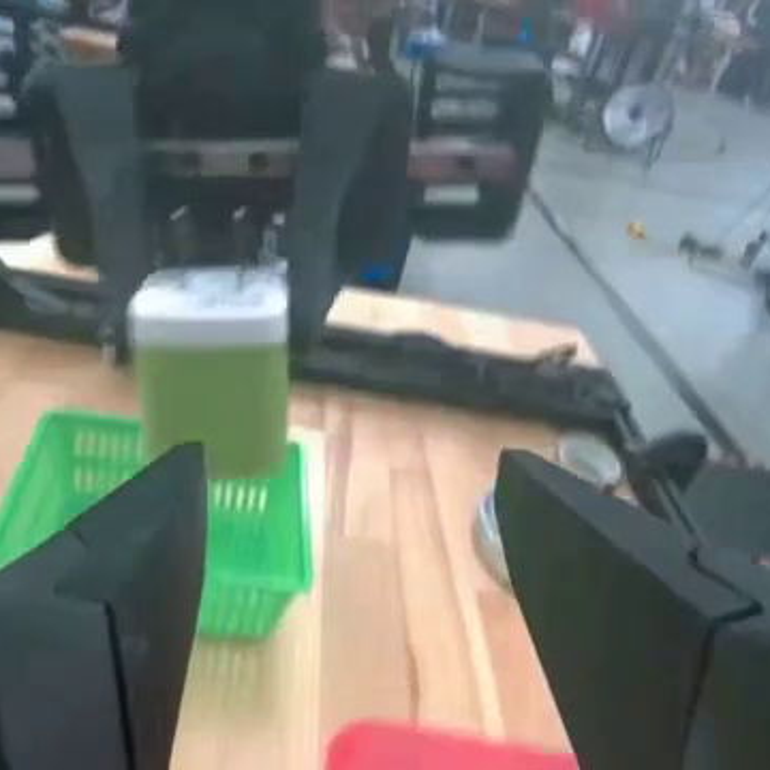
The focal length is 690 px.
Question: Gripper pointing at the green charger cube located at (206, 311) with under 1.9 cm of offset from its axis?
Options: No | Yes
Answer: No

